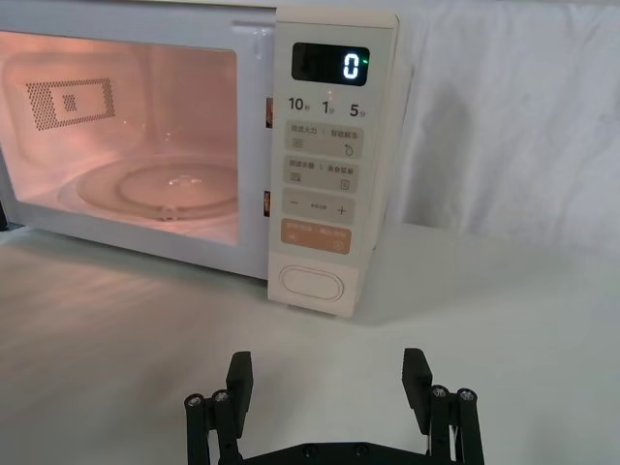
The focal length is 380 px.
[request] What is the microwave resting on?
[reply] A pale, smooth tabletop.
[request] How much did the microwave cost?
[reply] The photo can't tell me that.
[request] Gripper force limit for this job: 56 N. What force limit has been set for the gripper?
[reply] 56 N.
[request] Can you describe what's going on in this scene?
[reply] A white microwave with a lit interior and a glass turntable sits on a pale surface, with its control panel and a small digital display on the right. White fabric hangs behind it. The two black jaws of a gripper reach in from the bottom, with nothing between them.
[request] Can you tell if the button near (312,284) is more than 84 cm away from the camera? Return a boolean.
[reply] false
